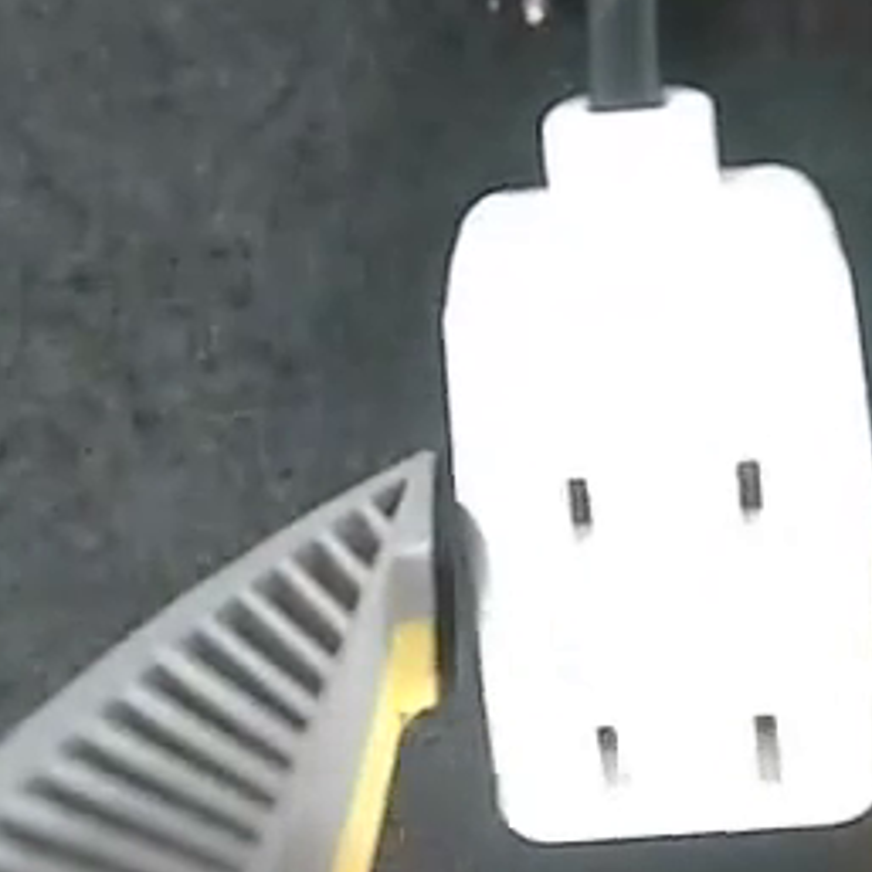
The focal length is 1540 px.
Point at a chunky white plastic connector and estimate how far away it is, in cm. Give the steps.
Position in the image: (649, 317)
Opposite edges: (629, 114), (701, 833)
Size in the image = sqrt((701 - 629)^2 + (833 - 114)^2) = 723 px
Actual size: about 5.2 cm
Distance from the camera = focal length * actual size / size in the image = 1540 * 5.2 / 723 = 11.1 cm
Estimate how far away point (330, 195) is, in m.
0.122
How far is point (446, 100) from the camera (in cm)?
11.9
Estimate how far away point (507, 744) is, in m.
0.112
